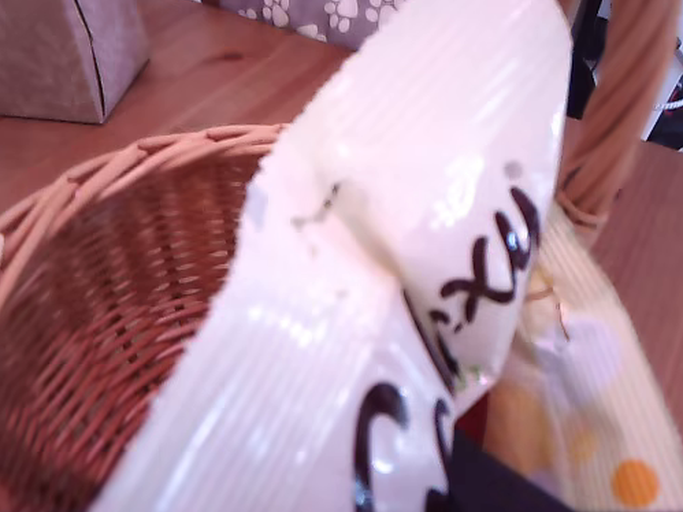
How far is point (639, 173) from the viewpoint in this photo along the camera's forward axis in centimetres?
38.8

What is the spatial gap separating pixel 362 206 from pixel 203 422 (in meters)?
0.034

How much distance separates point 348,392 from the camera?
0.071 meters

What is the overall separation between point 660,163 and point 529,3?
352mm

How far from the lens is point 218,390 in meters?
0.064

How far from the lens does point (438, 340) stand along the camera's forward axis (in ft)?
0.291

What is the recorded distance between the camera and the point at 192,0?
56.2cm

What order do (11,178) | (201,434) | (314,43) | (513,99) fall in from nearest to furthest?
(201,434), (513,99), (11,178), (314,43)

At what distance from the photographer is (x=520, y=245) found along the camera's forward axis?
0.289 feet

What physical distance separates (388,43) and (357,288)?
0.117 feet

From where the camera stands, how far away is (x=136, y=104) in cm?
44.1

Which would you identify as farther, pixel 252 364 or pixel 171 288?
pixel 171 288

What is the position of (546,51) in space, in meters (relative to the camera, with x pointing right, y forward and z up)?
(0.029, 0.089, 0.029)

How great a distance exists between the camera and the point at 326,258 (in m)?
0.076

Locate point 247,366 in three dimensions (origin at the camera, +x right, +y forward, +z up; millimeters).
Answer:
(-10, 66, -12)

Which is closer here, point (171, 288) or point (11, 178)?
point (171, 288)

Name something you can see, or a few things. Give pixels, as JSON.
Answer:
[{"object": "yellow-spotted bag", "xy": [586, 404]}]

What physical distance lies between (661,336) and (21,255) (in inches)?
10.93
